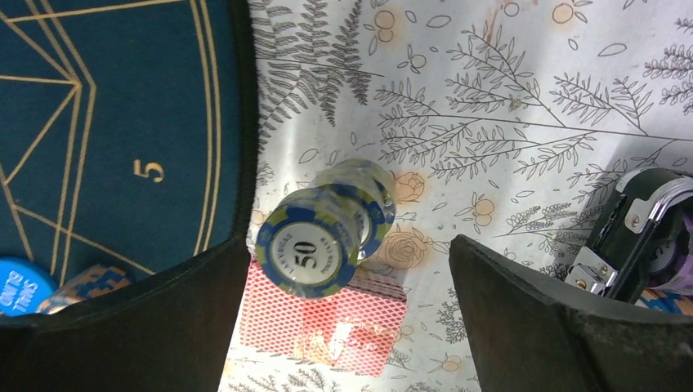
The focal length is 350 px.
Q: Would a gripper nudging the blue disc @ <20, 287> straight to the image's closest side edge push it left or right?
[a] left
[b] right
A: [a]
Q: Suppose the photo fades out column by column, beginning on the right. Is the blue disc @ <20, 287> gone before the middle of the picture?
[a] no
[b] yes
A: [a]
